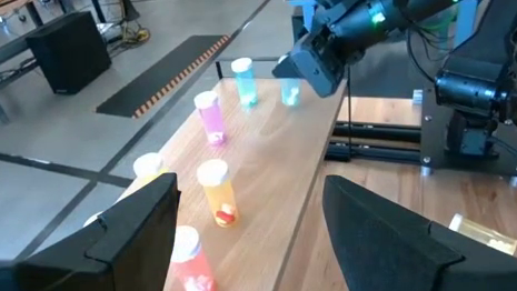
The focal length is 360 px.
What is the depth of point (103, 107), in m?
2.92
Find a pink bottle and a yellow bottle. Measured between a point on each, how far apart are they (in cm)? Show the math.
Pink bottle: at (206, 99), depth ≈ 41.2 cm
Yellow bottle: at (214, 170), depth ≈ 30.4 cm
Gap in the image plane ≈ 7.0 cm
Depth gap = 41.2 − 30.4 = 10.8 cm
Total distance = √(gap in the image plane² + depth gap²) = √(7.0² + 10.8²) = 12.9 cm
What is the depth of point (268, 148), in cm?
41.1
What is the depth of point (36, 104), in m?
3.23
